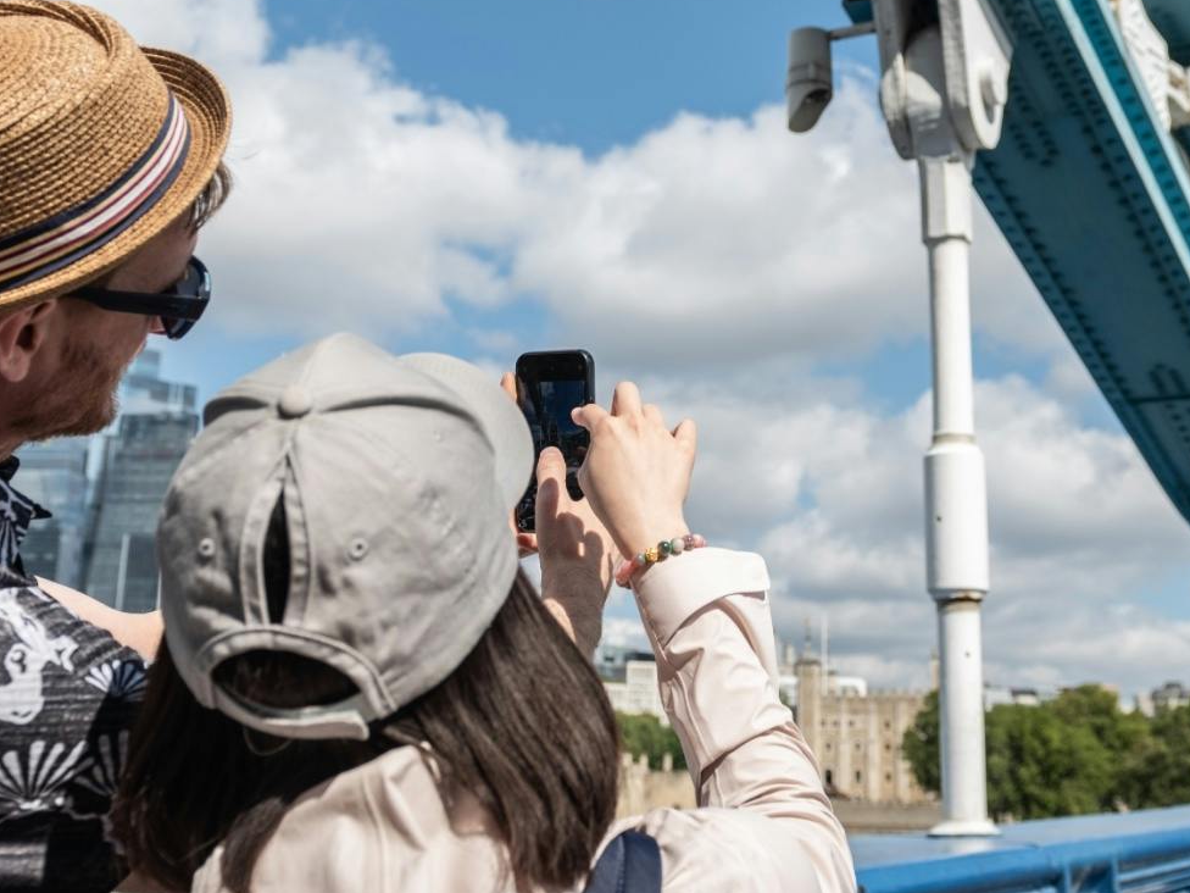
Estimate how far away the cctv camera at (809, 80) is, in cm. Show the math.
Endpoints: (809, 25), (809, 130)
Real span ~ 30.8 cm
Apparent span = 130 - 25 = 105 px
Focal length ~ 1680 px
Depth = focal length * real span / apparent span = 1680 * 30.8 / 105 = 492.8 cm
